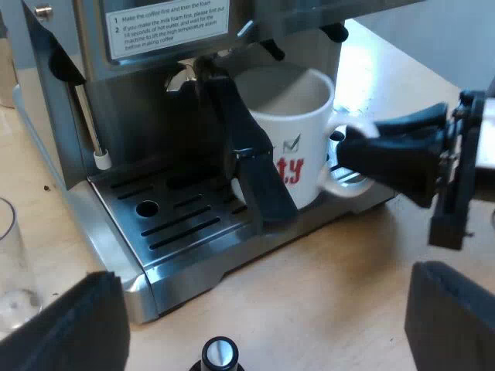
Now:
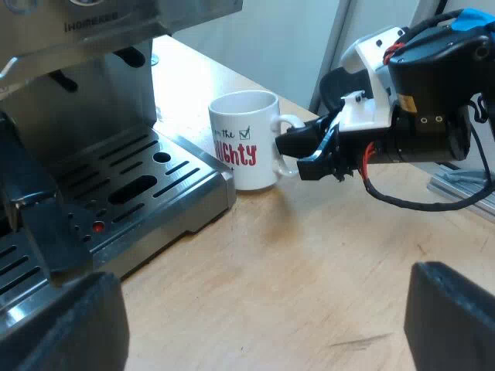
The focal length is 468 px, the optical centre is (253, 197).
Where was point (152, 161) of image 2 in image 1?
[329, 138]
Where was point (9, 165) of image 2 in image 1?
[232, 120]
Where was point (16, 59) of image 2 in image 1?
[252, 21]
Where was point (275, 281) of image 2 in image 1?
hidden
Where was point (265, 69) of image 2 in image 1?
[434, 61]
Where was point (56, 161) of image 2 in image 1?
hidden
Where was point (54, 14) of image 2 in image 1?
out of view
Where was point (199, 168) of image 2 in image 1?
hidden
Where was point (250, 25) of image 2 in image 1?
[427, 13]
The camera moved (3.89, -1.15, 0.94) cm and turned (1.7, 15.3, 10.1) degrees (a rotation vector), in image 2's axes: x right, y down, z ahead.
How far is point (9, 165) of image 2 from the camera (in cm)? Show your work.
In image 1: (232, 120)
Lens distortion: small
Without the rotation = (232, 120) rotated by (-1.7, -15.3, -10.1) degrees = (90, 147)
Parallax in x = 90 − 9 = 81 px
Pixels from centre = 90 − 253 = -163 px
Depth = (focal length × move right − pixels from centre × move ahead) / parallax = (468 × 3.89 − (-163) × 0.94) / 81 = (1820.52 − (-153.22)) / 81 = 1973.74 / 81 = 24.4 cm
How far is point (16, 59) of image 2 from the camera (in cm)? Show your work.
In image 1: (252, 21)
Lens distortion: small
Without the rotation = (252, 21) rotated by (-1.7, -15.3, -10.1) degrees = (94, 43)
Parallax in x = 94 − 16 = 78 px
Pixels from centre = 94 − 253 = -159 px
Depth = (focal length × move right − pixels from centre × move ahead) / parallax = (468 × 3.89 − (-159) × 0.94) / 78 = (1820.52 − (-149.46)) / 78 = 1969.98 / 78 = 25.3 cm
